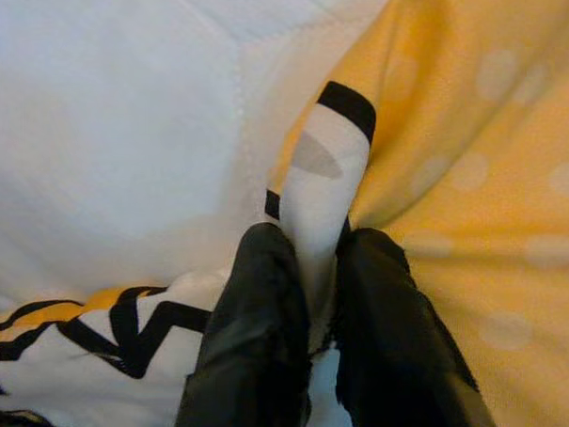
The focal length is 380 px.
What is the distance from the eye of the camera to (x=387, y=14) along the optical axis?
0.082m

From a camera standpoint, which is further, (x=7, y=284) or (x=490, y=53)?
(x=7, y=284)

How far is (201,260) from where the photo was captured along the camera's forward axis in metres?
0.116

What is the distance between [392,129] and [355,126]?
0.046 ft

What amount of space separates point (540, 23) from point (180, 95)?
0.087m

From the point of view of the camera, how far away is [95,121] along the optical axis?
0.107m

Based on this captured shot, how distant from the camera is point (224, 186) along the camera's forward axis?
0.109 m

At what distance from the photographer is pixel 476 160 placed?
0.298 ft

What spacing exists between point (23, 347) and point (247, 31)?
0.356ft

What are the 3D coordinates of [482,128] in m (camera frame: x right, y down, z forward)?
(0.047, -0.020, 0.089)

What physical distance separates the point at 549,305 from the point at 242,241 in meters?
0.075

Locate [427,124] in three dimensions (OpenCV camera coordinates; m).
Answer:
(0.031, -0.019, 0.081)

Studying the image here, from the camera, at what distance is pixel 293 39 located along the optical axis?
3.80 inches

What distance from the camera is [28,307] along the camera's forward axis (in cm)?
12.7

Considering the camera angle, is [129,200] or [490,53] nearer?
[490,53]

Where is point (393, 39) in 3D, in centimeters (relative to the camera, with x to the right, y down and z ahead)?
(2.4, -3.8, 8.1)

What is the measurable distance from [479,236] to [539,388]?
38 mm

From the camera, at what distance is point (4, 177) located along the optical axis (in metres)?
0.112

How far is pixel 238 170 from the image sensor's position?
10.7 cm
